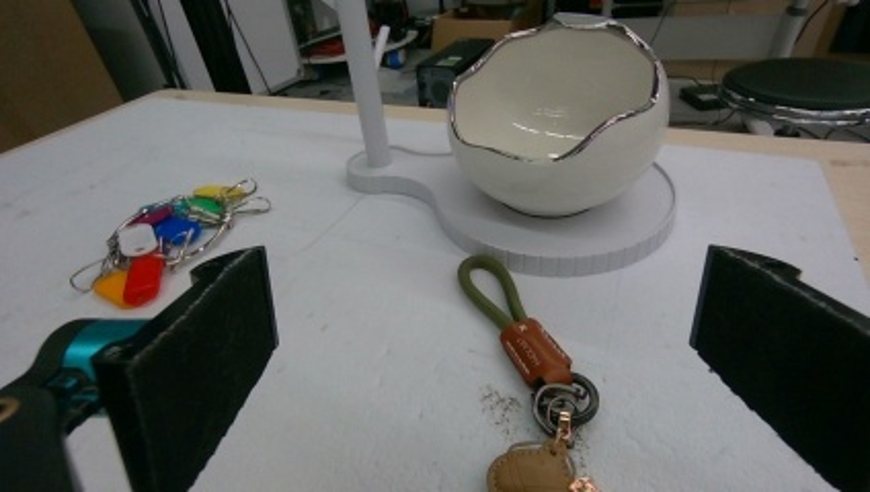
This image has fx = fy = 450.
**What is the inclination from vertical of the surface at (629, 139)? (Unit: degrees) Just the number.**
1

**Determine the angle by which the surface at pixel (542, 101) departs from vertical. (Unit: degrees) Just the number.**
14

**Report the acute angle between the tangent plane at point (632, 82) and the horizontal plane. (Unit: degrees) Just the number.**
86

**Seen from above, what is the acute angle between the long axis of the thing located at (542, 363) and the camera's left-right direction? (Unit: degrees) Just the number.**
67

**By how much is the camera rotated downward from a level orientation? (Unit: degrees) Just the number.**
38

